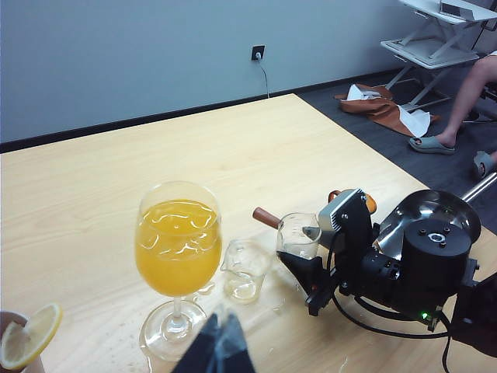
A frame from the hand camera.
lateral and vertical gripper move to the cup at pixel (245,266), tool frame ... Left 0.7 centimetres, down 25.9 centimetres.
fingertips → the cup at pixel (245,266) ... 40.9 centimetres.
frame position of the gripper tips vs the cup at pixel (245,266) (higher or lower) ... Lower.
